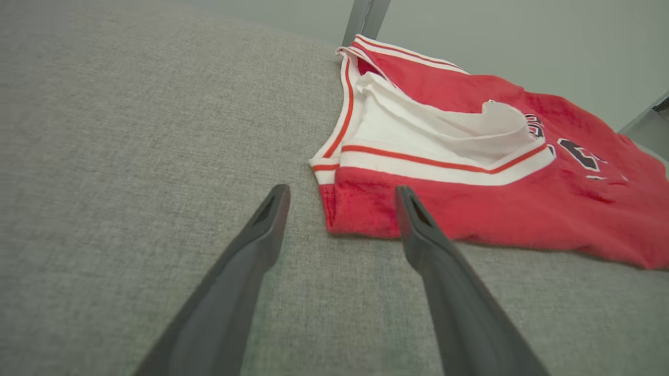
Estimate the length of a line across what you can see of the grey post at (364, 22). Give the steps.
Physical span: about 7.4 cm
Endpoints: (348, 18), (380, 27)
Apparent span = sqrt((380 - 348)^2 + (27 - 18)^2) = 33 px
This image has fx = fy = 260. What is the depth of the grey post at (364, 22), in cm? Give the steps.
Distance = focal length * physical span / apparent span = 260 * 7.4 / 33 = 58.3 cm
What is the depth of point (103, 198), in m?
0.105
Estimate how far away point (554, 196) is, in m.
0.169
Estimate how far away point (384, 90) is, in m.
0.184
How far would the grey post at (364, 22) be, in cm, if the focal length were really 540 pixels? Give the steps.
Distance = focal length * physical span / apparent span = 540 * 7.4 / 33 = 121.1 cm
